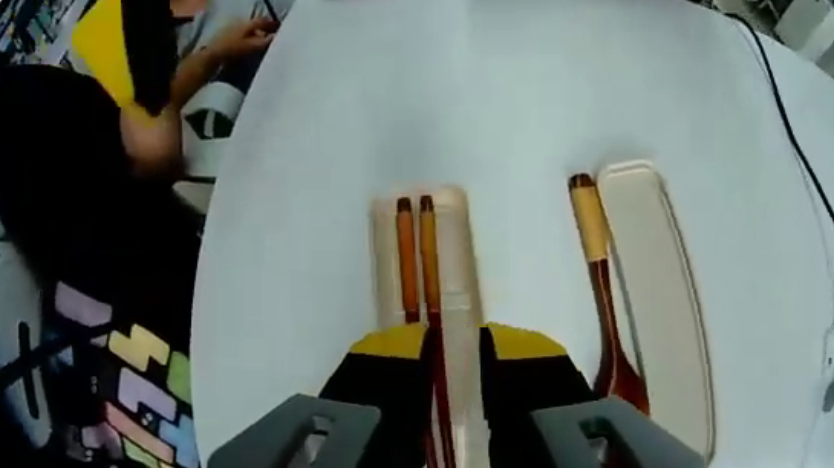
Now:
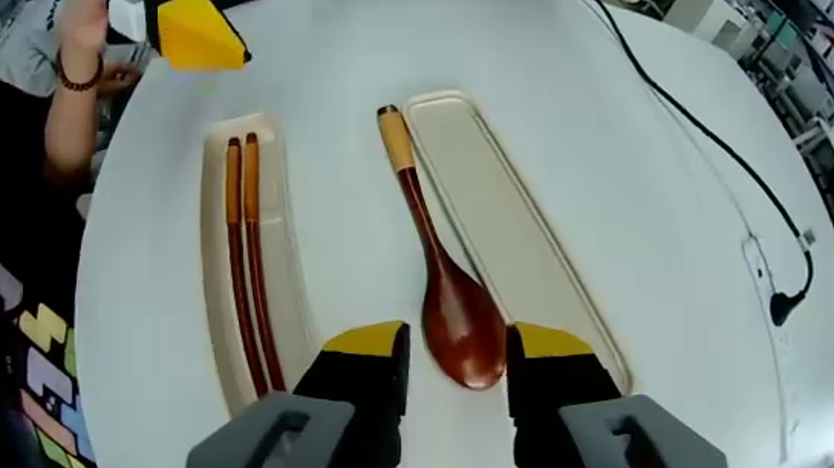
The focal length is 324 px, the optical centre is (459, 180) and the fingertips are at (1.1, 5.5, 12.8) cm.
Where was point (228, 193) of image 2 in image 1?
[403, 268]
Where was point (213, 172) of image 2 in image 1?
[383, 240]
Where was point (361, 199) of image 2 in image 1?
[551, 288]
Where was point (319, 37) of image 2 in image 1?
[486, 61]
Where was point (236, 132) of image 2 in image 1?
[408, 192]
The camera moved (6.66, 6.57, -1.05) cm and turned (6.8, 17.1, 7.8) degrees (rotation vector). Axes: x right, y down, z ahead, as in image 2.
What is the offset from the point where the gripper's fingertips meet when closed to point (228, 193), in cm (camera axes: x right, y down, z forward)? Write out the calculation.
Match in image 1: (403, 268)
Lens distortion: large, but it mostly cancels out here
Without the rotation = (403, 268) rotated by (-6.8, -17.1, -7.8) degrees = (308, 338)
Disparity in y = 338 - 193 = 145 px
Pixels from centre = 338 - 180 = 158 px
Depth = (focal length * move down - pixels from centre * move ahead) / disparity = (324 * 6.57 - 158 * (-1.05)) / 145 = (2128.68 - (-165.9)) / 145 = 2294.58 / 145 = 15.8 cm
Right of the camera ≈ -13.8 cm
Down from the camera ≈ 0.8 cm
From the fingertips = (right, down, depth) - fingertips = (-13.8, 0.8, 15.8) - (1.1, 5.5, 12.8) = (-14.9, -4.7, 3.0) cm
Is that point where the fingertips would close? no
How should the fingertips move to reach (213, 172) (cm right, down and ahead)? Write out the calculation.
Match in image 1: (383, 240)
Lens distortion: large, but it mostly cancels out here
Without the rotation = (383, 240) rotated by (-6.8, -17.1, -7.8) degrees = (279, 310)
Disparity in y = 310 - 172 = 138 px
Pixels from centre = 310 - 180 = 130 px
Depth = (focal length * move down - pixels from centre * move ahead) / disparity = (324 * 6.57 - 130 * (-1.05)) / 138 = (2128.68 - (-136.5)) / 138 = 2265.18 / 138 = 16.4 cm
Right of the camera ≈ -15.8 cm
Down from the camera ≈ -0.5 cm
From the fingertips = (right, down, depth) - fingertips = (-15.8, -0.5, 16.4) - (1.1, 5.5, 12.8) = (-16.9, -6.0, 3.6) cm
Is that point where the fingertips would close? no
